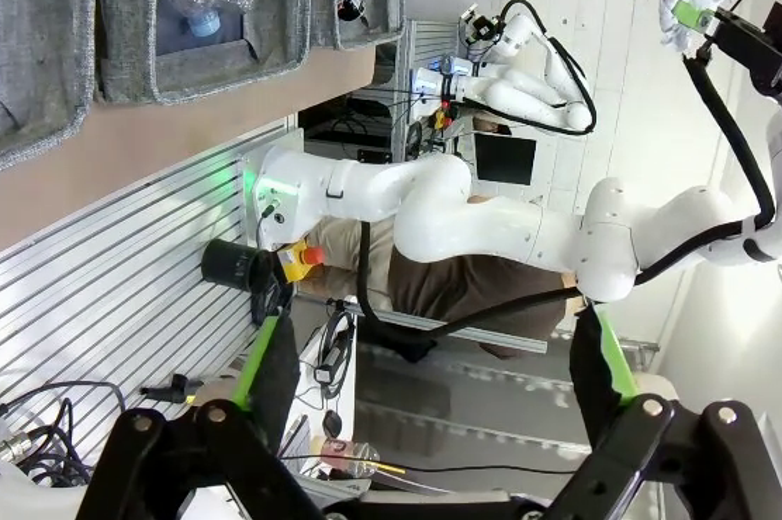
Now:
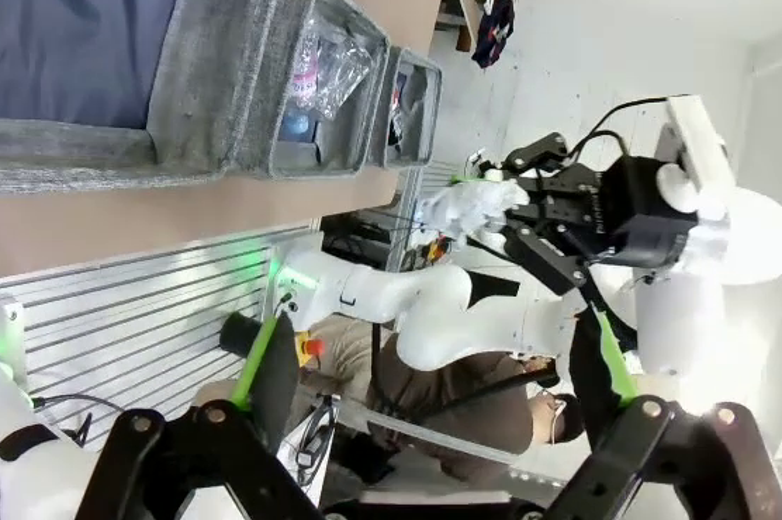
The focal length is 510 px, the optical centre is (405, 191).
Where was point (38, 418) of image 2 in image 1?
out of view
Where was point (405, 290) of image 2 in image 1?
[398, 182]
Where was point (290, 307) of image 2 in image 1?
[276, 219]
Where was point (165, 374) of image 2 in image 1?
[144, 329]
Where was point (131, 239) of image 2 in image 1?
[20, 223]
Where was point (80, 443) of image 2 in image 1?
[63, 430]
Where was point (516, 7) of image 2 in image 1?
out of view
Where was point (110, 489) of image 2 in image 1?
on the gripper
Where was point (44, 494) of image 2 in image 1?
out of view
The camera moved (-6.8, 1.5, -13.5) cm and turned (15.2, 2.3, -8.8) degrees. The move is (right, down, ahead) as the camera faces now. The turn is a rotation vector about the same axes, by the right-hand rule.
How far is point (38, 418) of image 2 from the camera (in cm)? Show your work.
Same point in image 1: out of view, so can't triangulate
Depth ≈ 33.7 cm
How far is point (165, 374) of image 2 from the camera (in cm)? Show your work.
Same point in image 1: (144, 329)
Lens distortion: too large to triangulate
Depth ≈ 74.6 cm
